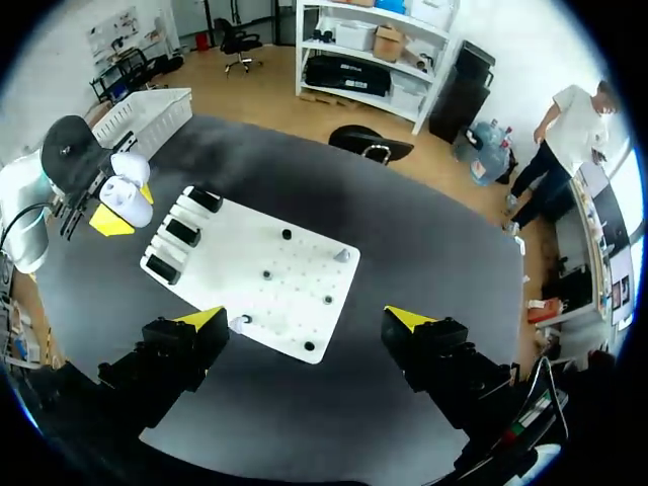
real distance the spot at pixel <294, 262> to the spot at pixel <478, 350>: 0.328 meters
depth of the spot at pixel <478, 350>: 0.227 meters
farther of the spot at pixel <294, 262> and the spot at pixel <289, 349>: the spot at pixel <294, 262>
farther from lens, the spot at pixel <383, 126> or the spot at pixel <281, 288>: the spot at pixel <383, 126>
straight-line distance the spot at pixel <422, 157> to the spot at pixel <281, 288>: 1.659 meters
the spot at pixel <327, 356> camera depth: 0.229 meters
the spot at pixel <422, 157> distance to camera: 1.459 meters
